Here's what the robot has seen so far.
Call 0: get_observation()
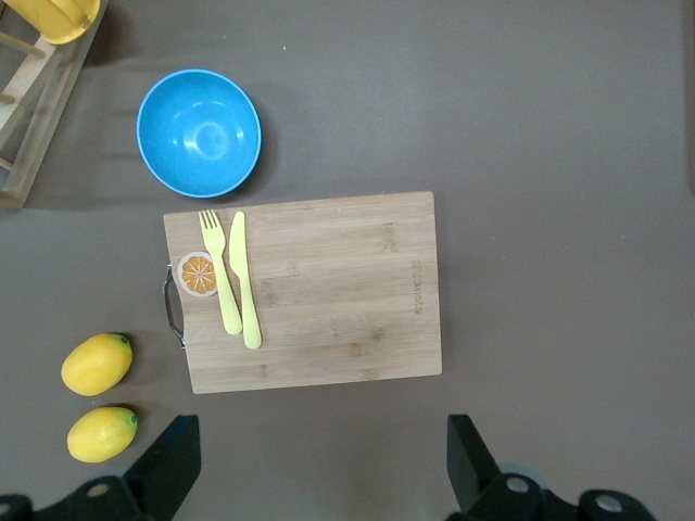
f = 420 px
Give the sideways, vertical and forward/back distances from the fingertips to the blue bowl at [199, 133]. left: 16.8 cm, then up: 18.7 cm, then forward: 34.5 cm
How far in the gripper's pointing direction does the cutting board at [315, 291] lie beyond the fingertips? 36.5 cm
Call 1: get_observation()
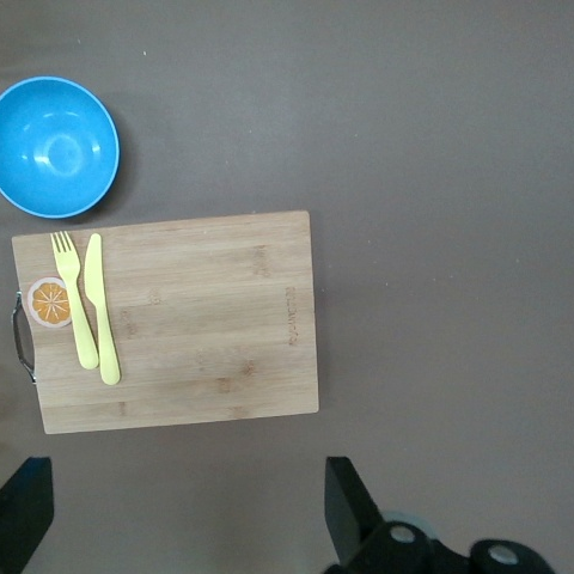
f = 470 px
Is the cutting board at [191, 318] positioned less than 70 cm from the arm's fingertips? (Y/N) Y
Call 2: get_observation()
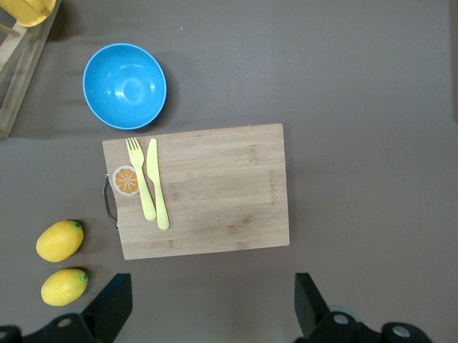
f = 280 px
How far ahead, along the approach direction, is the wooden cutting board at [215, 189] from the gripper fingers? 35.8 cm
